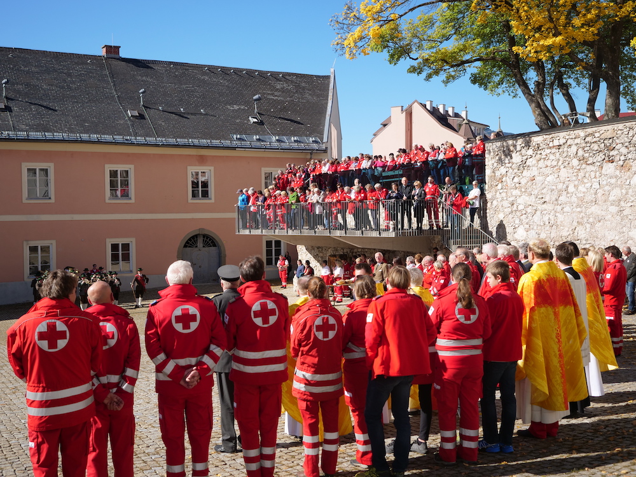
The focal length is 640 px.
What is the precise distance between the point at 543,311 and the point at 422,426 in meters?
1.67

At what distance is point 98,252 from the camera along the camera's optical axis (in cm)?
2747

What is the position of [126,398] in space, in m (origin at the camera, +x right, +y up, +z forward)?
(-1.52, -1.27, 5.05)

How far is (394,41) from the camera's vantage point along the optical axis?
18547 mm

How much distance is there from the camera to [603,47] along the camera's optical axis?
17000 mm

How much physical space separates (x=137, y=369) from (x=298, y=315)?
1424mm

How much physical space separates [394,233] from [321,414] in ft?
41.5

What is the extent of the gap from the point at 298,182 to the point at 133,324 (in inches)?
770

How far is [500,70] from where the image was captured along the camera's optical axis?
22.1 meters

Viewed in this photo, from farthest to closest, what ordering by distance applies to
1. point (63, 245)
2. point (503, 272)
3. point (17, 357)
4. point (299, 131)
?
point (299, 131) > point (63, 245) > point (503, 272) > point (17, 357)

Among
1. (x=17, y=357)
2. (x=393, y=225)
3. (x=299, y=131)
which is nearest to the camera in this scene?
(x=17, y=357)

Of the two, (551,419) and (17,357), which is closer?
(17,357)

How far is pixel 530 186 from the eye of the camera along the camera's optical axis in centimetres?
1661

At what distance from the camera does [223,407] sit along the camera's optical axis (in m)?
6.57

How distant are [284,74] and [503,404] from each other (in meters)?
32.3

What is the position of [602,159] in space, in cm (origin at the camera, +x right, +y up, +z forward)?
(667, 186, 1497)

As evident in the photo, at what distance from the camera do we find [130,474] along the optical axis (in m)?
5.16

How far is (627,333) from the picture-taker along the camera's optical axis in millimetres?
12031

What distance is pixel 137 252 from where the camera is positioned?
92.4 ft

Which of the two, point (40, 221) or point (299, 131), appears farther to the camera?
point (299, 131)

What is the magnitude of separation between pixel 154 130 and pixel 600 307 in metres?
24.5

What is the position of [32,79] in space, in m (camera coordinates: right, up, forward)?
(-12.84, 7.14, 28.73)

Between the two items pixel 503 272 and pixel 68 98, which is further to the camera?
pixel 68 98
